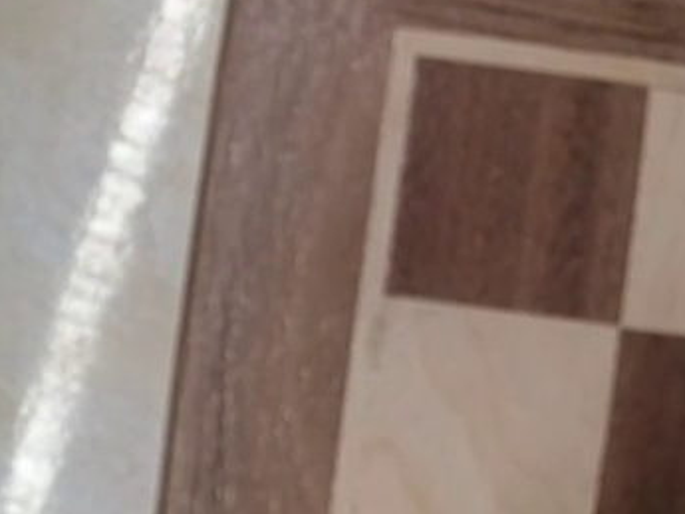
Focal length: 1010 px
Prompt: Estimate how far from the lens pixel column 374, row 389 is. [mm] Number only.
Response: 126

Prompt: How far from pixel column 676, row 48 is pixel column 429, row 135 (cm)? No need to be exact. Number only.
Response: 3

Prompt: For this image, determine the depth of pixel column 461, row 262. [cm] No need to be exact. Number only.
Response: 13

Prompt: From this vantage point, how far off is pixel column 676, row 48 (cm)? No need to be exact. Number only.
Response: 12

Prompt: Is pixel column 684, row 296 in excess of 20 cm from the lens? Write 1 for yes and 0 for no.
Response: 0

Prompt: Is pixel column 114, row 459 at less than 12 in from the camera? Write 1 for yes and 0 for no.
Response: 1

